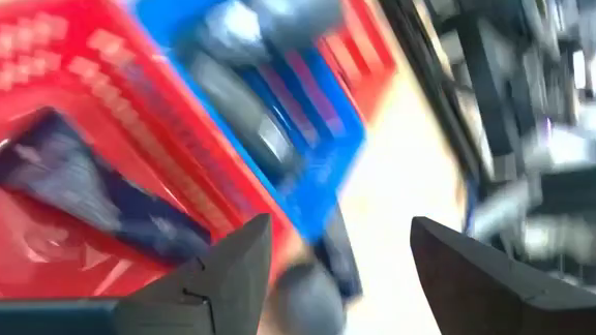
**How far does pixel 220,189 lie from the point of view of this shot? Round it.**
About 20 cm.

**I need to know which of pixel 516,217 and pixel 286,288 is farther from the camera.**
Pixel 516,217.

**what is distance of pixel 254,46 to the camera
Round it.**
About 21 cm.

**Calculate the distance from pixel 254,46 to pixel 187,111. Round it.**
About 7 cm.

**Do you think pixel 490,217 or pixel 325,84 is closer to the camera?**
Pixel 325,84.

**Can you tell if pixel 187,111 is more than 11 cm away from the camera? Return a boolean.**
True

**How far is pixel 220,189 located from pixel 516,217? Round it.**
About 56 cm.

